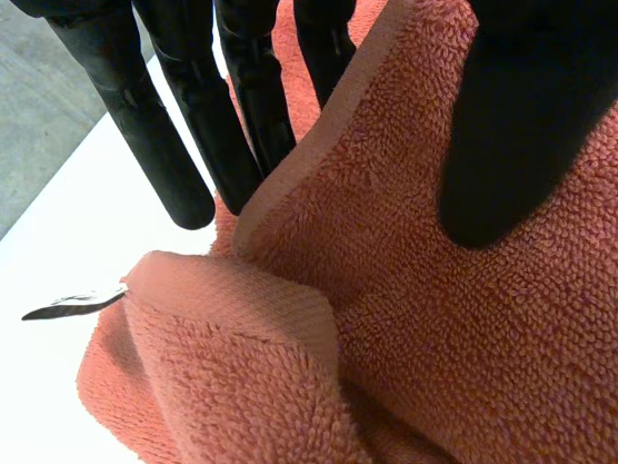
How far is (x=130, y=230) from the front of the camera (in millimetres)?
411

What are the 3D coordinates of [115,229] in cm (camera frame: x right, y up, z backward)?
(-18.8, 0.2, -42.5)

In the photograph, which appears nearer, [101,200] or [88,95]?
[101,200]

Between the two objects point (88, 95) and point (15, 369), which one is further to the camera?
point (88, 95)

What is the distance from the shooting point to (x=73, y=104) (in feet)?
1.930

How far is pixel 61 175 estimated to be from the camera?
1.872ft

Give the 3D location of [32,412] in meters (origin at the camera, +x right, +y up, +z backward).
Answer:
(-0.215, -0.141, -0.340)

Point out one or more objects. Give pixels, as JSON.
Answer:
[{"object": "label", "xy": [71, 299]}]

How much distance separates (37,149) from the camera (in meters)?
0.568

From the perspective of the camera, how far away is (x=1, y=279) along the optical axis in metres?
0.488

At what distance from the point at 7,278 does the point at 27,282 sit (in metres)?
0.047

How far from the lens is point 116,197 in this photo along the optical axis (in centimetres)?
45.7

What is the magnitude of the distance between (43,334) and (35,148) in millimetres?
291

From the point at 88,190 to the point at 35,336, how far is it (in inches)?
6.90

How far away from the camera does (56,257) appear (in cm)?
45.5

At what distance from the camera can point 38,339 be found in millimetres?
388

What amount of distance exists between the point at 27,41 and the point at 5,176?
0.169 metres
